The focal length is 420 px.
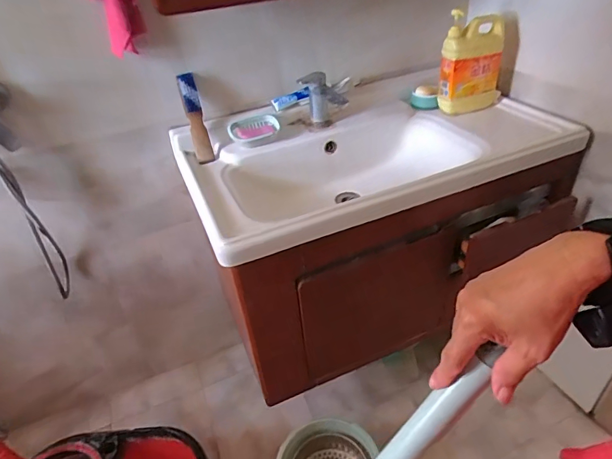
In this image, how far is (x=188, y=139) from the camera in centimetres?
100.2

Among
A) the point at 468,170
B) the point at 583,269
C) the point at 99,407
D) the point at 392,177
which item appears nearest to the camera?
the point at 583,269

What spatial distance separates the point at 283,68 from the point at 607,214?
884 millimetres

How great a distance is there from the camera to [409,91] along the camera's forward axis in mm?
1179

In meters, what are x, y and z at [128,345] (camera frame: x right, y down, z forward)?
(-0.534, 0.348, 1.250)

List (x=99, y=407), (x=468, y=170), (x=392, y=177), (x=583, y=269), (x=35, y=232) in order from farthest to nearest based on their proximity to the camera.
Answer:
(x=99, y=407) → (x=392, y=177) → (x=35, y=232) → (x=468, y=170) → (x=583, y=269)

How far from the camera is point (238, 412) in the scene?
127.8 centimetres

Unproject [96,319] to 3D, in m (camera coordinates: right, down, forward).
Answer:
(-0.591, 0.253, 1.172)

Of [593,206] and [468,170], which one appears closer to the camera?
[468,170]

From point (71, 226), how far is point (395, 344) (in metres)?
0.854

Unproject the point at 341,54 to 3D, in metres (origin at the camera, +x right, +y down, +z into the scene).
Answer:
(0.106, -0.527, 1.254)

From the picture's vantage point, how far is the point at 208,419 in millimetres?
1260

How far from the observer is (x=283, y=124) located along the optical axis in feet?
3.594

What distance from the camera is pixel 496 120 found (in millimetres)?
1137

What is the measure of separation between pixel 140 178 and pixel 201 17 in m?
0.413

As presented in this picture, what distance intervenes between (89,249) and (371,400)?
910 mm

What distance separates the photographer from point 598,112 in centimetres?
95.2

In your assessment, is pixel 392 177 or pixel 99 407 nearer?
pixel 392 177

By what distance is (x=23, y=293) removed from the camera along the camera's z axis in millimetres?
1059

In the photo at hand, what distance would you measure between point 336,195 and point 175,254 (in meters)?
0.481

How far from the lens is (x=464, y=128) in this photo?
3.774 ft

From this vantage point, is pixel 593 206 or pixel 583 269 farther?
pixel 593 206

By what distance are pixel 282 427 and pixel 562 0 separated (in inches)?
52.78
